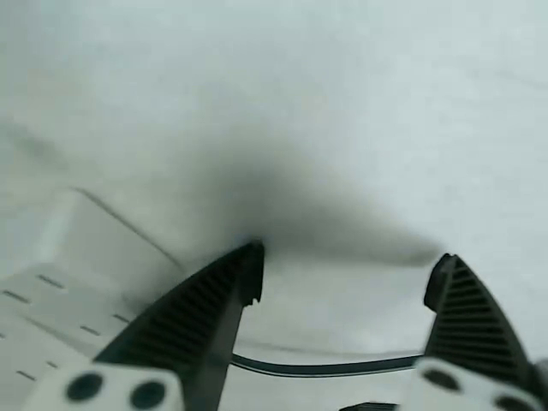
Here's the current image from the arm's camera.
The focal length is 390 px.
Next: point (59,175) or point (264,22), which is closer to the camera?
Point (264,22).
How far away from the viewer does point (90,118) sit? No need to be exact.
10 cm.
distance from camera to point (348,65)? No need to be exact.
9 cm.
